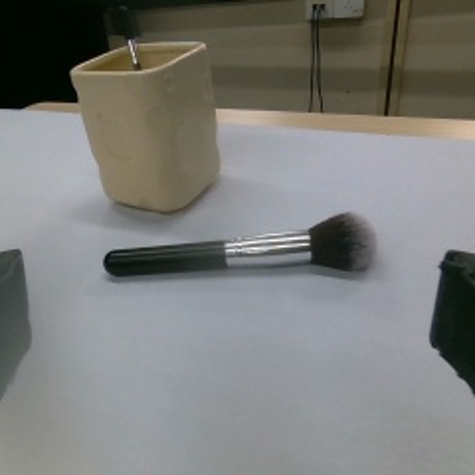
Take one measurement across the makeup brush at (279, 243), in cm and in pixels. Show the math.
Real size ≈ 15.9 cm
Edge pixels: (127, 247), (372, 242)
Apparent size = √((372 − 127)² + (247 − 242)²) = 245 px
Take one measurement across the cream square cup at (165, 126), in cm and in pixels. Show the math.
Real size ≈ 9.6 cm
Edge pixels: (88, 137), (215, 119)
Apparent size = √((215 − 88)² + (137 − 119)²) = 128 px
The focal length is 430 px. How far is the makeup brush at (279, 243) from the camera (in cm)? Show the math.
Distance = focal length × real size ÷ apparent size = 430 × 15.9 ÷ 245 = 27.9 cm
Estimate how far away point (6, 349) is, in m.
0.08
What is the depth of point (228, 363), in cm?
20.8
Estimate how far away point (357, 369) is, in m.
0.20
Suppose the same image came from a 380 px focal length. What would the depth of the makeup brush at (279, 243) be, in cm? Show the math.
Distance = focal length × real size ÷ apparent size = 380 × 15.9 ÷ 245 = 24.7 cm
